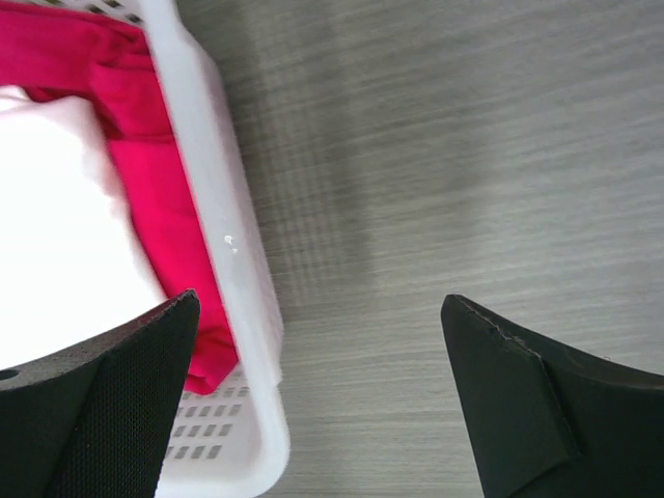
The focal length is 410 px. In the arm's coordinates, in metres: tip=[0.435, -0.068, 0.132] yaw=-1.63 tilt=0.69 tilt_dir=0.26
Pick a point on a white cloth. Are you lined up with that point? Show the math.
White cloth: at (77, 277)
Spot straight below the gripper: (370, 241)
Offset right in the picture ≈ -0.163 m
Offset up in the picture ≈ -0.018 m
Picture right, in the arm's axes = (cos(yaw), sin(yaw)) = (cos(-1.63), sin(-1.63)) = (-0.059, -0.998)
Picture up, in the arm's axes = (-sin(yaw), cos(yaw)) = (0.998, -0.059)
Move = offset right × picture right + offset up × picture up = -0.163 × (-0.059, -0.998) + (-0.018) × (0.998, -0.059) = (-0.008, 0.164) m
Target = tip + move = (0.435, -0.068) + (-0.008, 0.164) = (0.427, 0.096) m
Length of the move = √((-0.008)² + 0.164²) = 0.164 m
Lined up (within 0.02 m)? 0.164 ≥ 0.02, so no
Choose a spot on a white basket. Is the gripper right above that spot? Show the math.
White basket: at (229, 448)
Spot straight below the gripper: (370, 241)
Offset right in the picture ≈ -0.059 m
Offset up in the picture ≈ -0.098 m
Picture right, in the arm's axes = (cos(yaw), sin(yaw)) = (cos(-1.63), sin(-1.63)) = (-0.059, -0.998)
Picture up, in the arm's axes = (-sin(yaw), cos(yaw)) = (0.998, -0.059)
Move = offset right × picture right + offset up × picture up = -0.059 × (-0.059, -0.998) + (-0.098) × (0.998, -0.059) = (-0.094, 0.065) m
Target = tip + move = (0.435, -0.068) + (-0.094, 0.065) = (0.341, -0.003) m
Length of the move = √((-0.094)² + 0.065²) = 0.114 m
Lined up (within 0.02 m)? 0.114 ≥ 0.02, so no
